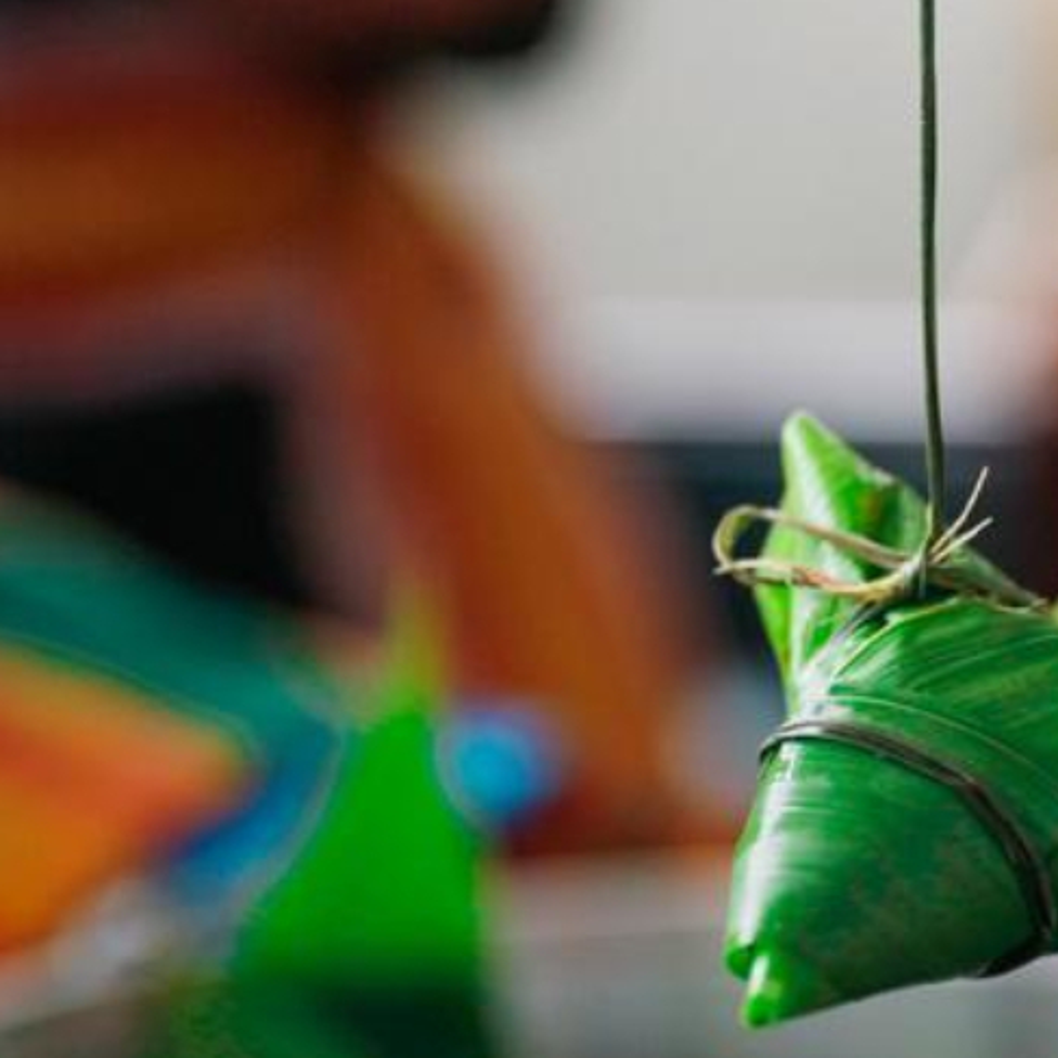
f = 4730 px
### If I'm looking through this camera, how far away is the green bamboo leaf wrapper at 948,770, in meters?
~0.541 meters

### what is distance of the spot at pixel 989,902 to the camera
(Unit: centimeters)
~54.0 centimeters

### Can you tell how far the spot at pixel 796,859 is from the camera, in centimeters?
~52.9 centimeters

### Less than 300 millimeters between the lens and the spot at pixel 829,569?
No

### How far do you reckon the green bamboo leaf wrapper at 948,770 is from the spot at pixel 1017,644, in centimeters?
~2.7 centimeters

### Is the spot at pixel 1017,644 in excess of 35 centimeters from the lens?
Yes

